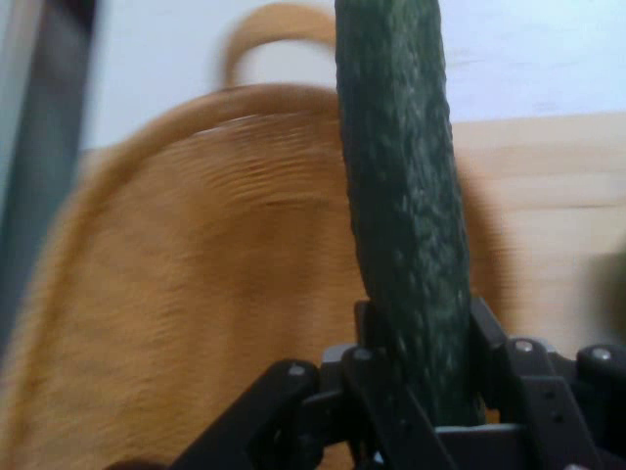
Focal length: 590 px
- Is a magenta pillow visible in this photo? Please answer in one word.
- No
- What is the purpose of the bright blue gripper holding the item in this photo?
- The gripper is black, not blue; it is grasping a cucumber.
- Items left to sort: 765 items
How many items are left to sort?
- 765 items
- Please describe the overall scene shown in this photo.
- A black mechanical gripper holds a dark green cucumber upright in the foreground. Behind it, out of focus, is a round tan basket with a looped handle, resting on a light wood-toned surface beside a white area.
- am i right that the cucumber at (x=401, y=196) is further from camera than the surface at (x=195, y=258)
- No
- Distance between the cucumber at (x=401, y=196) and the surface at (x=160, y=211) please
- Around 26.5 centimeters
